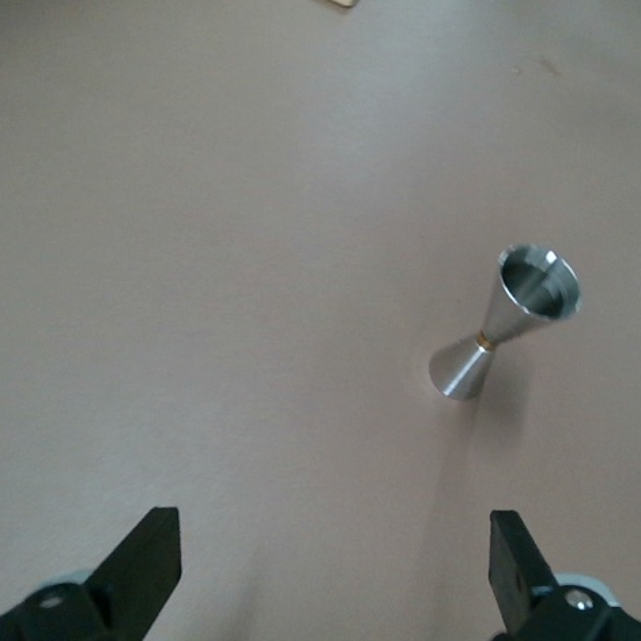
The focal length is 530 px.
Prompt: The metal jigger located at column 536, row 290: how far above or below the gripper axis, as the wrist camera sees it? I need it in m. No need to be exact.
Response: 0.07 meters up.

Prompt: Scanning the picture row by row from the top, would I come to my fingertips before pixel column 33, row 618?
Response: Yes.

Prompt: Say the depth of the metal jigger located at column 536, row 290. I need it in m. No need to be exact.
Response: Looks like 0.29 meters.

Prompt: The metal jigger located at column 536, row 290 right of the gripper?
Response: Yes

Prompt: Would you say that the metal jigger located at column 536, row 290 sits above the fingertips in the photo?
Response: Yes.

